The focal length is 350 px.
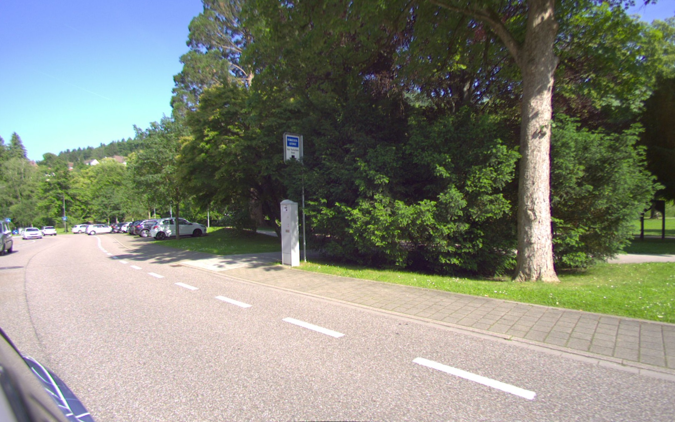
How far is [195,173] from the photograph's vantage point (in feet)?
55.5

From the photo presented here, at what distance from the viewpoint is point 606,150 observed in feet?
24.2

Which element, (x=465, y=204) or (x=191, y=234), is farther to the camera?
(x=191, y=234)

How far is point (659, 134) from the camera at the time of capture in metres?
19.3

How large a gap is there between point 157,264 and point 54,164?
7436 cm

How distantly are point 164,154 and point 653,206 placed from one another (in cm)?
2141

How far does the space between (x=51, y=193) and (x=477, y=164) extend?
273ft

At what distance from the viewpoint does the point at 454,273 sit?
8.88 meters

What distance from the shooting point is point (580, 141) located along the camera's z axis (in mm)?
7149

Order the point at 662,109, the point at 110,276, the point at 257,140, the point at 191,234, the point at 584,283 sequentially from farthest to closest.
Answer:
the point at 191,234
the point at 662,109
the point at 257,140
the point at 110,276
the point at 584,283

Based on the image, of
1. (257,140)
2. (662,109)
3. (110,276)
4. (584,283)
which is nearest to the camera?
(584,283)

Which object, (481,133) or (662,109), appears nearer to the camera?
(481,133)

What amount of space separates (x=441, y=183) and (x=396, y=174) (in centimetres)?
111

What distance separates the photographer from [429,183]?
898 centimetres

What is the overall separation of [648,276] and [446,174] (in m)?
4.47

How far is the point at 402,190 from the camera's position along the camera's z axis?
8729mm

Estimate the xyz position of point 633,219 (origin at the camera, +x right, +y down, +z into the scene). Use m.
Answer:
(6.08, 0.19, 7.08)

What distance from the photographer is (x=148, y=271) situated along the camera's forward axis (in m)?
10.0

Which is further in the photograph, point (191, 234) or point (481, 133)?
point (191, 234)

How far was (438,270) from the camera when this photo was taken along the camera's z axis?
10502 mm

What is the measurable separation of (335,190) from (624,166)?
6.15 metres

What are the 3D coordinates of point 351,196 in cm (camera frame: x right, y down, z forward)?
(50, -35, 918)

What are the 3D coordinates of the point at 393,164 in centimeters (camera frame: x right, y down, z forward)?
(139, -99, 790)
